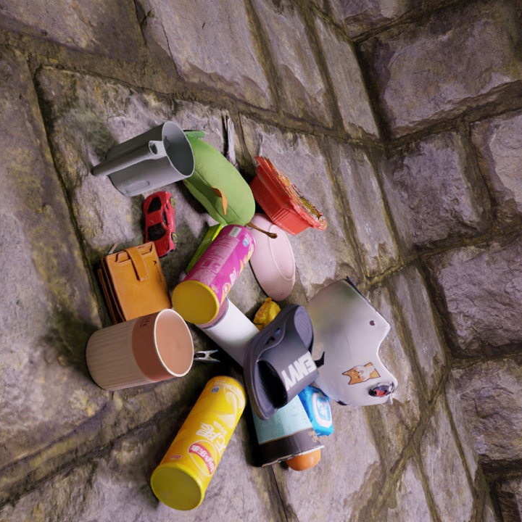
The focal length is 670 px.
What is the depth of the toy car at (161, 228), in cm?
99.4
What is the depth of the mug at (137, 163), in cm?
95.0
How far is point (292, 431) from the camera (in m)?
1.07
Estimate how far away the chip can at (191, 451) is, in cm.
92.0
